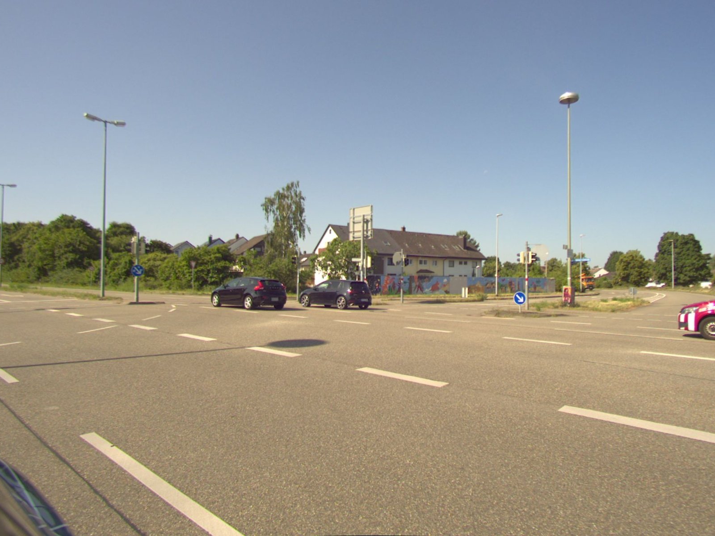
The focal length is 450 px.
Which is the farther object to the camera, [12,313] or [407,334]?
[12,313]

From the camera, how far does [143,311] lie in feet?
58.5

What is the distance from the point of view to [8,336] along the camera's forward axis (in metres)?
11.1

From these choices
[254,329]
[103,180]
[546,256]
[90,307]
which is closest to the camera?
[254,329]

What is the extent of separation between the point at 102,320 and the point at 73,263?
227 feet

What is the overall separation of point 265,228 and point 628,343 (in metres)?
45.7

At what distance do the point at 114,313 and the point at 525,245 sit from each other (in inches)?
775

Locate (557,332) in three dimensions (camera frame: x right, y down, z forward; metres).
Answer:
(5.70, 1.77, 12.51)

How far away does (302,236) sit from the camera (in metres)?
57.5

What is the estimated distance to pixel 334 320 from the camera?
14.9 metres

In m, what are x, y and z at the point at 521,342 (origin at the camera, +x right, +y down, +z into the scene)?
(3.60, 1.60, 9.65)

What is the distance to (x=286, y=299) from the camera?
18.7 meters

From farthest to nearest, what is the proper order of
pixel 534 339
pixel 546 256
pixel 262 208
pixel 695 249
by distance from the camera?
pixel 695 249 → pixel 262 208 → pixel 546 256 → pixel 534 339

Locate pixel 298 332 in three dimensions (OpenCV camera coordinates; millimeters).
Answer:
(-1453, 1543, 11028)

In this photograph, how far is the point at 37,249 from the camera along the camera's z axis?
248 feet

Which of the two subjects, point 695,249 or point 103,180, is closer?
point 103,180

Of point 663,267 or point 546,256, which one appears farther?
point 663,267

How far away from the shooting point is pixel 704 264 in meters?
74.7

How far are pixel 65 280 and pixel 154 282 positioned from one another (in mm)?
22143

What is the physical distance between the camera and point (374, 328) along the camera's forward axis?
12561mm

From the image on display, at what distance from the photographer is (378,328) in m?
12.2

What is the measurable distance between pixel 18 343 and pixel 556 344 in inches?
450

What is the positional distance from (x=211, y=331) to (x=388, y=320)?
6.43 m
